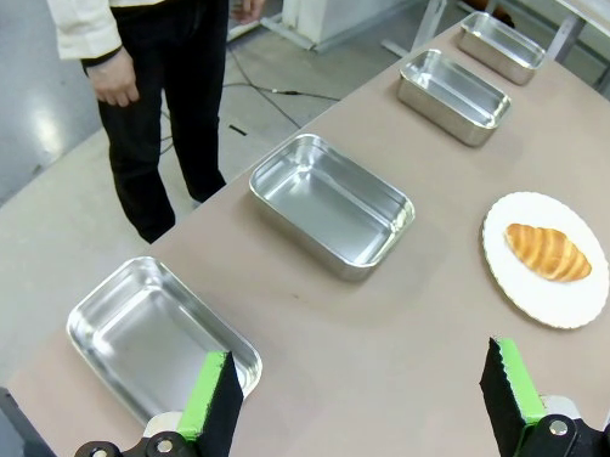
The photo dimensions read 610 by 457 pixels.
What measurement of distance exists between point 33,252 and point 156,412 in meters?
1.37

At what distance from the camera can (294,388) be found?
445mm

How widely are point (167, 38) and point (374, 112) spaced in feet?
1.49

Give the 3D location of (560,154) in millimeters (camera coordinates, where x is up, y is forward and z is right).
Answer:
(138, 707, 466)

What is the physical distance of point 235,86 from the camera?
1996 mm

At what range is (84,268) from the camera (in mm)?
1453

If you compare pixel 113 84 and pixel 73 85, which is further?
pixel 73 85

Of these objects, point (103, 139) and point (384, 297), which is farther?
point (103, 139)

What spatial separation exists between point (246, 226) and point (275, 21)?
2097mm

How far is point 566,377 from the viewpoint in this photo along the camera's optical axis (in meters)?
0.48

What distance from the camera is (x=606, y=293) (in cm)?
54.0

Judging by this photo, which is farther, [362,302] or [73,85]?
[73,85]

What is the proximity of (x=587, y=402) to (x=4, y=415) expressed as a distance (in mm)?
1082

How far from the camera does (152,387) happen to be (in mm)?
421

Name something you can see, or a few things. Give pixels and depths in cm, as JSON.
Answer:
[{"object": "bread", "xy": [548, 253], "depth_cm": 53.4}]

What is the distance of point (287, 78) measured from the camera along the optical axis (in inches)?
81.49

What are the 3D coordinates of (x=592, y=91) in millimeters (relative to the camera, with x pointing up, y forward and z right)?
(331, 856, 677)

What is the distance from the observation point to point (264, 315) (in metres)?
0.48
